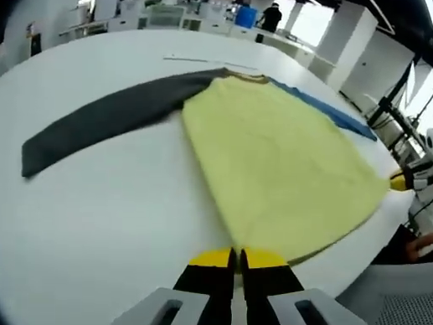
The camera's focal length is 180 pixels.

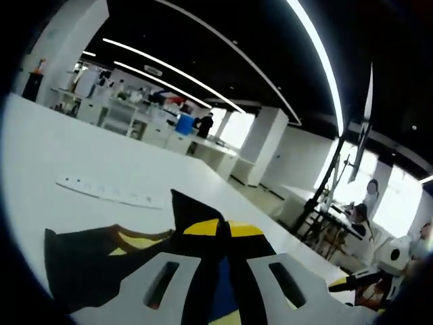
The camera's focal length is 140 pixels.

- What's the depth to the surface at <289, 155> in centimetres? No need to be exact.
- Roughly 468 cm
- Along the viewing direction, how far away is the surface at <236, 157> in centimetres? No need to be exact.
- Roughly 327 cm
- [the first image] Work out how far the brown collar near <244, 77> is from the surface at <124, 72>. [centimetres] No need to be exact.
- Roughly 29 cm
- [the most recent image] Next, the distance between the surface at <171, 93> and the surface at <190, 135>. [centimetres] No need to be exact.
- Roughly 384 cm
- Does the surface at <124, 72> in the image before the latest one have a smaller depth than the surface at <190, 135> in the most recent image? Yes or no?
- Yes
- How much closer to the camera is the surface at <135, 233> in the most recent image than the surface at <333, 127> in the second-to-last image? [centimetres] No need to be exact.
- 15 cm
